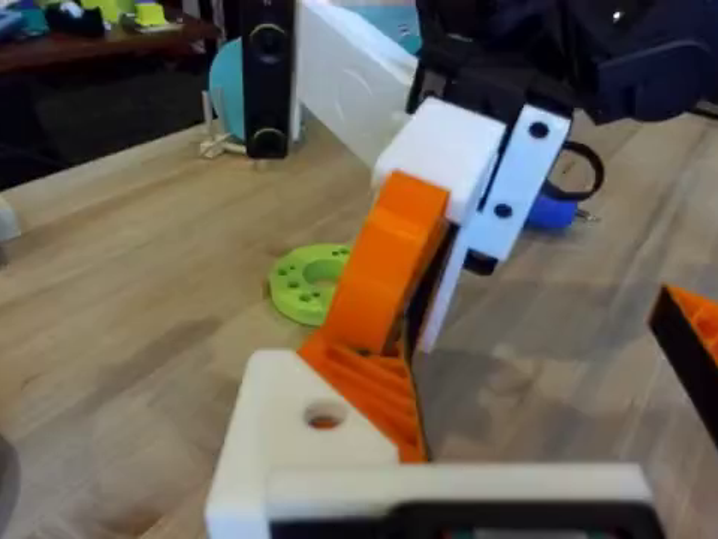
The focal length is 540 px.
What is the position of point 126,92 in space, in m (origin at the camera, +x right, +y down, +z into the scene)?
(-1.258, -0.964, 3.078)

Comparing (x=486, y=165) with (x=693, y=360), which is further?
(x=486, y=165)

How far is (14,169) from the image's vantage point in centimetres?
151.3

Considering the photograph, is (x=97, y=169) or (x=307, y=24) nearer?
(x=307, y=24)

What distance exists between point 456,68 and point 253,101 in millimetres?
156

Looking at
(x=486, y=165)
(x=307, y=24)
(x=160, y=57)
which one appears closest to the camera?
(x=486, y=165)

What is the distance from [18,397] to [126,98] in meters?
3.005

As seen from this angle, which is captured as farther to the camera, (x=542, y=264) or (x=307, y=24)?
(x=542, y=264)

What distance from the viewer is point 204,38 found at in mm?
1686

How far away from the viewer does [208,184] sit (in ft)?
1.972

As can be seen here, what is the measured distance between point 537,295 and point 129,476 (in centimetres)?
33.0

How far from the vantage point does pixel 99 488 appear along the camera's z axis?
31.3 cm

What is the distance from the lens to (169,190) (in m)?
0.587

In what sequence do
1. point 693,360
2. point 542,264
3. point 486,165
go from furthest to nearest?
point 542,264 → point 486,165 → point 693,360

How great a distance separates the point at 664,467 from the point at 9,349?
1.463 feet

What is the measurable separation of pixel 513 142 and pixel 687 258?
15.76 inches

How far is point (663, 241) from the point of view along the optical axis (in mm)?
535

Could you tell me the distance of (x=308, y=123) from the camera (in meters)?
0.744

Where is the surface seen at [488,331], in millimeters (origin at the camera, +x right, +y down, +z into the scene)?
(102, 49, 422)

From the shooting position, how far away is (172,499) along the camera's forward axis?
1.011 ft

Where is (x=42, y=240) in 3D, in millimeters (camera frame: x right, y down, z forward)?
(-282, -26, 511)

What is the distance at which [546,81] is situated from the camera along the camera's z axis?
0.697ft

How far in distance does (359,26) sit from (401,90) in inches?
1.94
